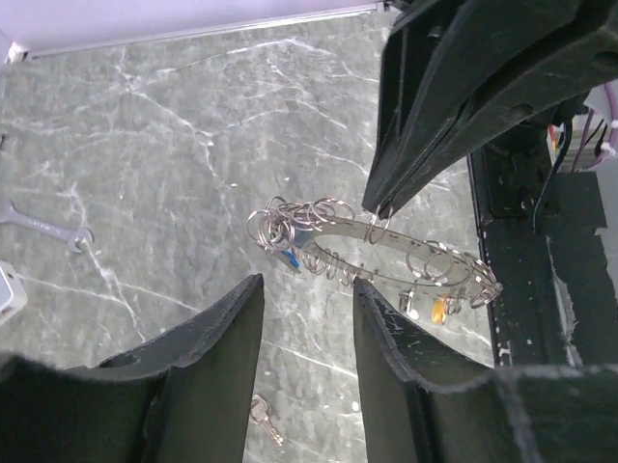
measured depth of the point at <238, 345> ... 10.2 centimeters.
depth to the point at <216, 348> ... 8.4 centimeters.
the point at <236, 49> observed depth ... 60.8 centimeters.
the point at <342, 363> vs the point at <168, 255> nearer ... The point at <342, 363>.
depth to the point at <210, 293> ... 47.3 centimeters.
